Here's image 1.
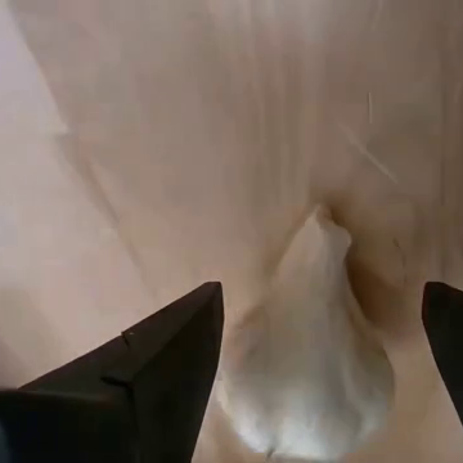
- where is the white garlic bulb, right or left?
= right
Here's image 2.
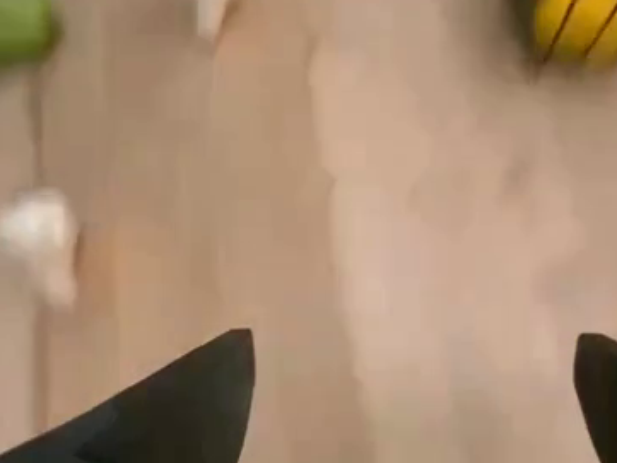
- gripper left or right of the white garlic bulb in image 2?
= right
